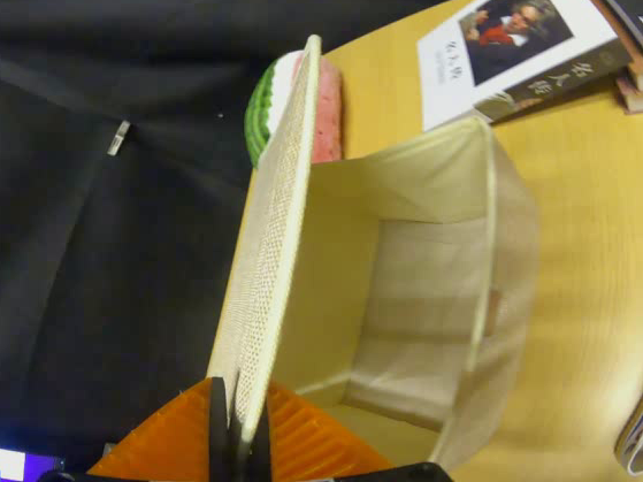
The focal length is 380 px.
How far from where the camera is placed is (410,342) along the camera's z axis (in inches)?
16.34

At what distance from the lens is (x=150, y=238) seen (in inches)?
37.86

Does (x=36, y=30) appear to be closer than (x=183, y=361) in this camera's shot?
Yes

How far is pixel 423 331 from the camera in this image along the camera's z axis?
40.5 centimetres

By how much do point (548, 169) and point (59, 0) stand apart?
94.9 cm

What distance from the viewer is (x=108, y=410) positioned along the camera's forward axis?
835mm

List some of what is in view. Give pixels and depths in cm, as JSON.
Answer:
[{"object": "fabric storage box", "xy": [415, 307], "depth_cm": 42.3}]

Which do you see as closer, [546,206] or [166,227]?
[546,206]

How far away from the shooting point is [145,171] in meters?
0.96

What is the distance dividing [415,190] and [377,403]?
0.28 m

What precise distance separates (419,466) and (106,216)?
101.0cm

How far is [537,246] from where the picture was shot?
33.0 centimetres

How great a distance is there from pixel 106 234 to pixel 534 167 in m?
0.96

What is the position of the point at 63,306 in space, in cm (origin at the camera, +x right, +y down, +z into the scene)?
(-64.1, 20.1, 78.2)

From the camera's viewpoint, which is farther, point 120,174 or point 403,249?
point 120,174

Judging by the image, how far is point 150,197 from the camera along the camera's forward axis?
0.97 metres

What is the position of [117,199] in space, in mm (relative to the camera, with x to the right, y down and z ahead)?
(-544, -128, 905)

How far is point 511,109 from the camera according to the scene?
341 millimetres
